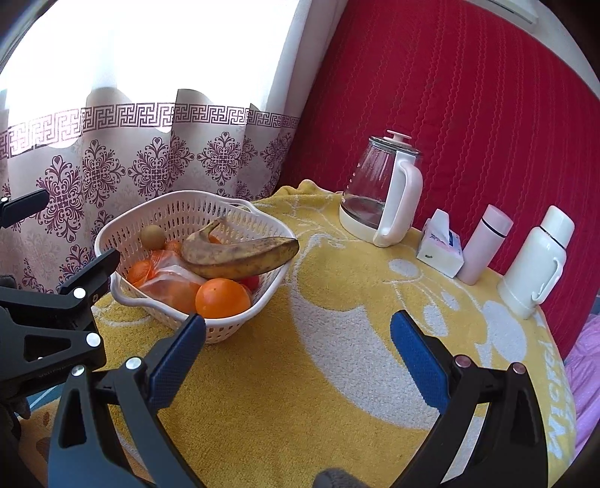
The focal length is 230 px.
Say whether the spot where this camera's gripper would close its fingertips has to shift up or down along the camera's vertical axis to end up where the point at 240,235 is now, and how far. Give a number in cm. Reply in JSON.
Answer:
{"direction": "up", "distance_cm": 5.1}

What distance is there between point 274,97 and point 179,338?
0.752 meters

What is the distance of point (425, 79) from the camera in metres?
0.611

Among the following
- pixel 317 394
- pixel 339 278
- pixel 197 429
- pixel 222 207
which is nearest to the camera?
pixel 197 429

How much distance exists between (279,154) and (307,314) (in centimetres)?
78.8

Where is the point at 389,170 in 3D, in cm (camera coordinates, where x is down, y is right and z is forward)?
(-13.0, 15.4, 35.4)

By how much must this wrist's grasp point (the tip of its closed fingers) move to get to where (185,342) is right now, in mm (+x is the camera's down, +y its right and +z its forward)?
(3, -48, -47)

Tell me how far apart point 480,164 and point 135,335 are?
999 millimetres

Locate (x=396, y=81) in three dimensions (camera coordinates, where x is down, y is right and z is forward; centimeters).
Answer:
(-64.7, 38.2, 66.5)

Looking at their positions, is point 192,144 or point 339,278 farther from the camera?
point 192,144

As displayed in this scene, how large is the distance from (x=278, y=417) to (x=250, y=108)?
0.745 m

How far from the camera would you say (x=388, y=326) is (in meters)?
0.244

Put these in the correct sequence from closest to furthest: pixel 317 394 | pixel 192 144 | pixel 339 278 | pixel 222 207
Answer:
pixel 317 394 → pixel 222 207 → pixel 339 278 → pixel 192 144

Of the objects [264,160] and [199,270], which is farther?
[264,160]

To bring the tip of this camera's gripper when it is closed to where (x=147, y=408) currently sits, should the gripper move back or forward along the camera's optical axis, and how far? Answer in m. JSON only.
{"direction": "back", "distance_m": 0.086}

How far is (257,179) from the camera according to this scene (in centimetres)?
76.7

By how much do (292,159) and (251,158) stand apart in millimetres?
264

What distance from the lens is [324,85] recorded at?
79.2 centimetres

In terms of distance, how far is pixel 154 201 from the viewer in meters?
0.212

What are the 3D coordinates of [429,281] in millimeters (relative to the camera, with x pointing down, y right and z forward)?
(57, 219, 336)

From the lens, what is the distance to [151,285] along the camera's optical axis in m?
0.143

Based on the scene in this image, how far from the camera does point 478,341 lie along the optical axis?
235 millimetres

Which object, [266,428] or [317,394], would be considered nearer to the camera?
[266,428]

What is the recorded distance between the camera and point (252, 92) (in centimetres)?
56.9

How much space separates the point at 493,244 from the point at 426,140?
539mm

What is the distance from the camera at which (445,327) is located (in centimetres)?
25.4

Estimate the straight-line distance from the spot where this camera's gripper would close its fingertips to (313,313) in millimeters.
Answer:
115
